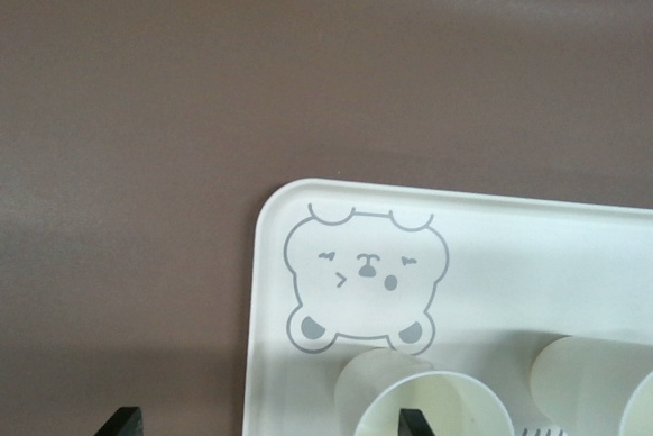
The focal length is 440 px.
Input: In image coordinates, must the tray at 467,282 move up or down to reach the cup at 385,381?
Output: down
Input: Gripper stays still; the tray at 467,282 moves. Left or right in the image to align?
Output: left
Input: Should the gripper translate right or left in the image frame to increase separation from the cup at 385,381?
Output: left
